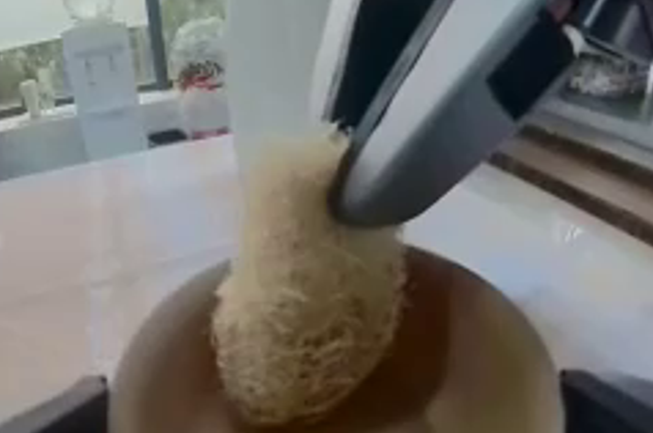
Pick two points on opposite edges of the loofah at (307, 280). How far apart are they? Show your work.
Actual span ≈ 6.0 cm
Edges: (220, 280), (404, 280)
Span in the image = 404 − 220 = 184 px
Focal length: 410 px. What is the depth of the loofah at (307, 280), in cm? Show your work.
Distance = focal length × actual span ÷ span in the image = 410 × 6.0 ÷ 184 = 13.4 cm
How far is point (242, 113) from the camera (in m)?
0.278
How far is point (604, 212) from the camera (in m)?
1.677
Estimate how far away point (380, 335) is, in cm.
13.3
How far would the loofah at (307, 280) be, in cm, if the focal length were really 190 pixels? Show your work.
Distance = focal length × actual span ÷ span in the image = 190 × 6.0 ÷ 184 = 6.2 cm
